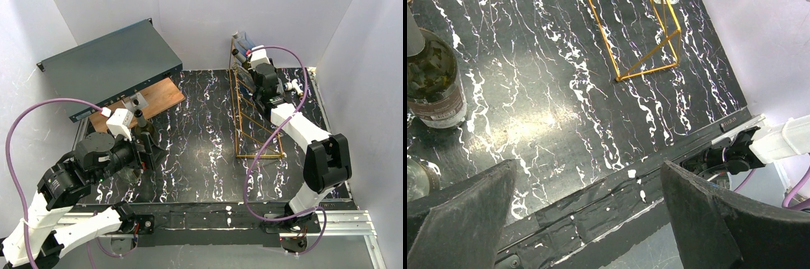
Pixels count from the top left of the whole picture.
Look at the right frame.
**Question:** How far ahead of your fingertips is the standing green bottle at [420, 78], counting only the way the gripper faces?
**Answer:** 4.3 inches

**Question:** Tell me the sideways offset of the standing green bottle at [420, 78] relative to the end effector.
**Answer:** left by 6.5 inches

